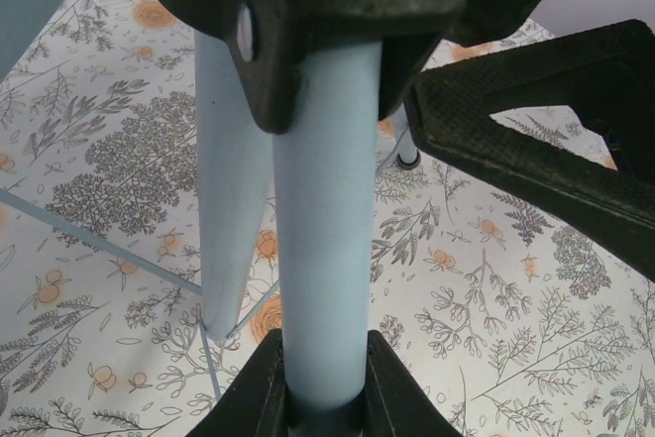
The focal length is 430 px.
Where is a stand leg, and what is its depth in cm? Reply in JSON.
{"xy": [326, 147], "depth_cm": 5.4}
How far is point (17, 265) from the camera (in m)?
0.262
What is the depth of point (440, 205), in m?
0.359
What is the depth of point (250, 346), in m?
0.270
